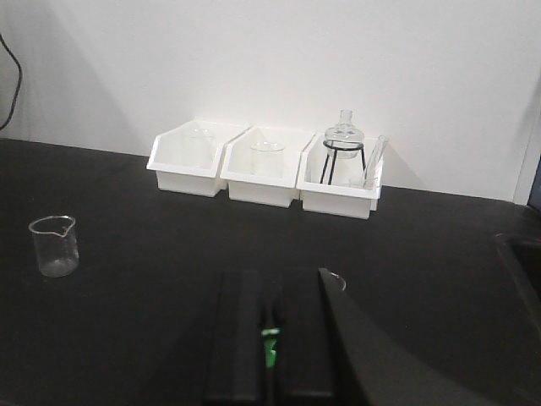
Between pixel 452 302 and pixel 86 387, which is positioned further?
pixel 452 302

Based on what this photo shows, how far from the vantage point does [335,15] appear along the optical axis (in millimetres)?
889

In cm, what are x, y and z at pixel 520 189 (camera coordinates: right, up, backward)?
(53.8, 0.0, -90.6)

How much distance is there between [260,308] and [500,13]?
91.8 centimetres

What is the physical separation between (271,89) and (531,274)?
63.4 cm

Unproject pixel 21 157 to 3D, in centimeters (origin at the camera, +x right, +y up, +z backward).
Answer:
(-63.3, 8.1, -107.5)

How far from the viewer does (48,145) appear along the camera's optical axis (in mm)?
1187

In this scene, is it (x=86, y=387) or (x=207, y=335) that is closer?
(x=207, y=335)

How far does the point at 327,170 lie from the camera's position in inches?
32.53

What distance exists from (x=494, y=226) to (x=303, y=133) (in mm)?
448

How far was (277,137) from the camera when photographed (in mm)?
1005

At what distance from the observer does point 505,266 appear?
0.664m

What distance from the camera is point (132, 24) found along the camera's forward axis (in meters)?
1.013

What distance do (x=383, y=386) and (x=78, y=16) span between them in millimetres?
1184

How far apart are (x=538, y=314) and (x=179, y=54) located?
87.8 cm

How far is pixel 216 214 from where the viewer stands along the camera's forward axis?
2.626 ft

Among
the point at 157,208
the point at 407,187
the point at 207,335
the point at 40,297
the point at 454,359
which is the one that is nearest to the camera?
the point at 207,335

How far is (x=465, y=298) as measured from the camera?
58.3 cm

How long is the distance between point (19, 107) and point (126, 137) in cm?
33.4

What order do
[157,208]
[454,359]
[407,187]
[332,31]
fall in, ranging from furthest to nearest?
[407,187]
[332,31]
[157,208]
[454,359]

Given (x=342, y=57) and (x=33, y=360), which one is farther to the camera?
(x=342, y=57)

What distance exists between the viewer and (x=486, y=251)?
70.8 cm

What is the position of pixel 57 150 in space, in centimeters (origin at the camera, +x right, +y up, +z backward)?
(-57.3, 10.5, -113.9)
